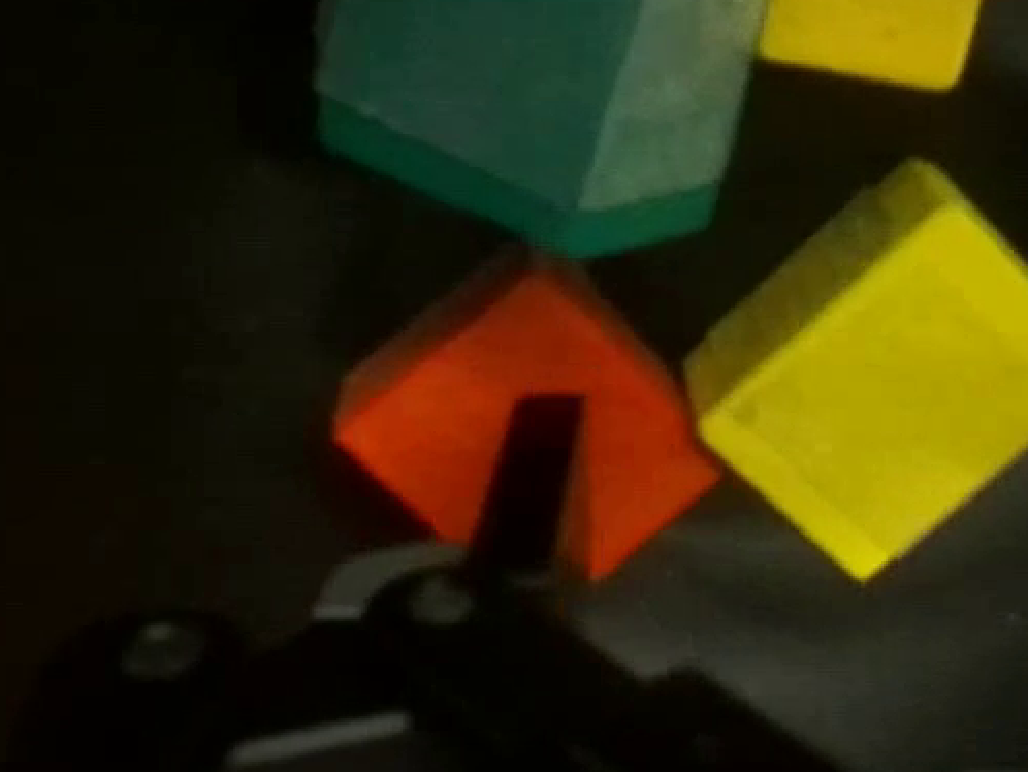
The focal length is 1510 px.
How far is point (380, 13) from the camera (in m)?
0.139
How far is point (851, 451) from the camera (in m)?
0.157
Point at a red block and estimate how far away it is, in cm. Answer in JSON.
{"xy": [527, 333], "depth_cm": 15.4}
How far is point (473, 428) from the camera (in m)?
0.156
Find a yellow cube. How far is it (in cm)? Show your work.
Pixel: (903, 360)
Edge pixels: (759, 489), (1016, 253)
Span in the image = sqrt((1016 - 759)^2 + (489 - 253)^2) = 349 px
True span ≈ 3.6 cm
Depth = focal length * true span / span in the image = 1510 * 3.6 / 349 = 15.6 cm
